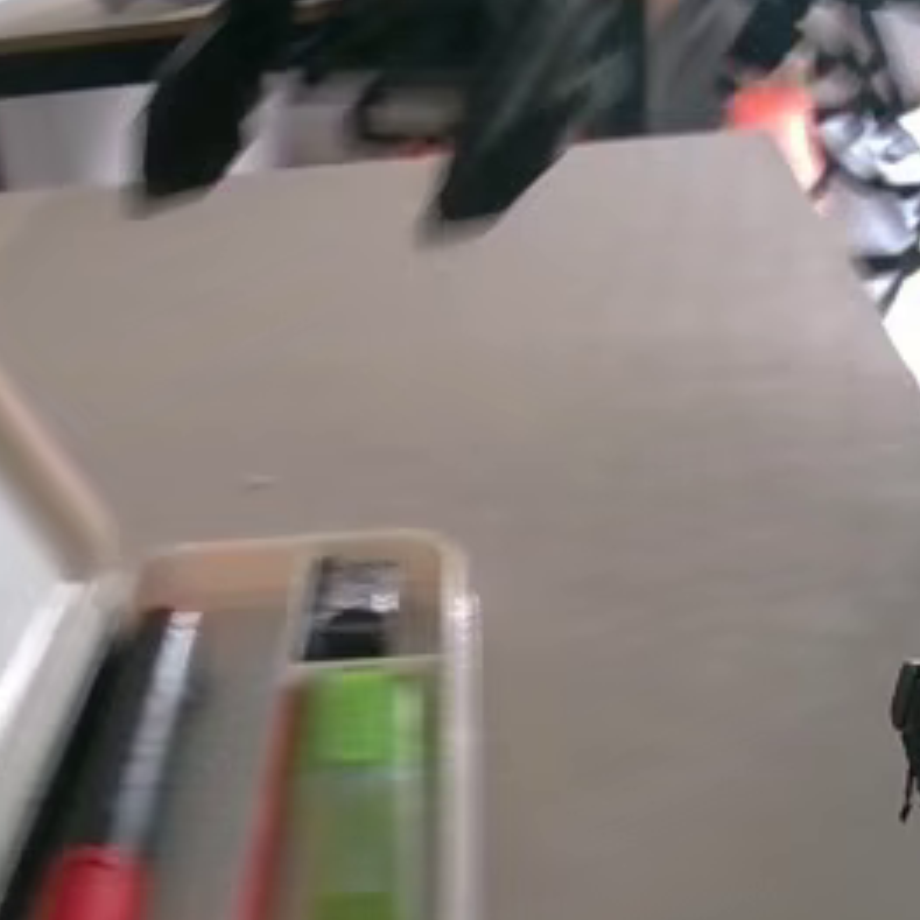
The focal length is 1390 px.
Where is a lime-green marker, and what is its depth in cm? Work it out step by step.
Pixel: (362, 802)
Opposite edges: (309, 902), (425, 902)
Span in the image = 425 - 309 = 116 px
True span: about 2.2 cm
Depth = focal length * true span / span in the image = 1390 * 2.2 / 116 = 26.4 cm
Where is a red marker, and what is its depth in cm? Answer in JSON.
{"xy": [99, 883], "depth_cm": 26.5}
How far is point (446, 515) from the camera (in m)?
0.421
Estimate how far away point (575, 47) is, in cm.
28.5
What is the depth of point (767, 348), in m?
0.523
